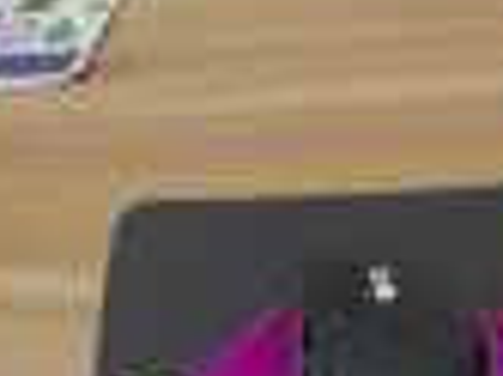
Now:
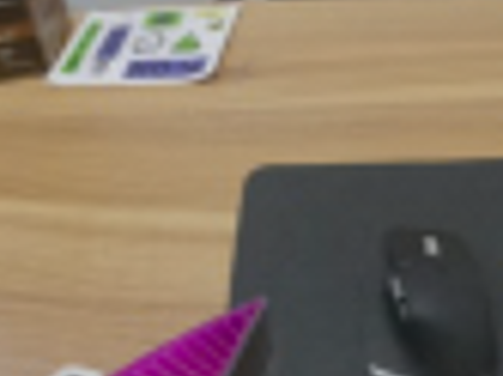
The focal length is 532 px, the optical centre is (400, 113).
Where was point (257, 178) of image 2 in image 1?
[132, 221]
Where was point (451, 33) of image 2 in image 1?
[395, 10]
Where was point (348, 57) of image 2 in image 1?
[259, 43]
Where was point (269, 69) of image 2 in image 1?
[155, 62]
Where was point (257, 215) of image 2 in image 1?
[126, 280]
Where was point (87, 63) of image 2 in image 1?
out of view
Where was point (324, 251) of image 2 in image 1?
[220, 339]
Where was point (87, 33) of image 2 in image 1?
out of view
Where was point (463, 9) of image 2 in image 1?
out of view
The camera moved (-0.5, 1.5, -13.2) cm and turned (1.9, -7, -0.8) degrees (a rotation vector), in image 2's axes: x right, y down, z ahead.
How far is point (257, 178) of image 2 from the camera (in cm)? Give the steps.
In image 1: (132, 221)
Lens distortion: too large to triangulate
Depth by eye ≈ 40.2 cm
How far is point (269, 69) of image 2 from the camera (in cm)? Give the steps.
In image 1: (155, 62)
Lens distortion: too large to triangulate
Depth by eye ≈ 50.5 cm
